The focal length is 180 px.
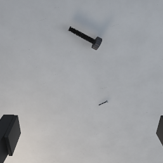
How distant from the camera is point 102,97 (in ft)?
1.58

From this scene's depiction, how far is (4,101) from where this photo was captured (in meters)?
0.48

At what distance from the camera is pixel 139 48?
415 millimetres

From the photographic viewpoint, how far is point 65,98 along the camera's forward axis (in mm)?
481

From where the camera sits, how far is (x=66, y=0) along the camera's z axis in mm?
365

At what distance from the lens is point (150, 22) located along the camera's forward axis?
0.39 meters

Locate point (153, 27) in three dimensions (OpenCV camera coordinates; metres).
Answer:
(0.160, -0.121, 0.392)

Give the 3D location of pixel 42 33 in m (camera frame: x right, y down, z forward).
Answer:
(-0.090, -0.110, 0.397)

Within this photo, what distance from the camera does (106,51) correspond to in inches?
16.47

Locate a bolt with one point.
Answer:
[88, 38]

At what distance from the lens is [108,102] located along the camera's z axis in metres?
0.49
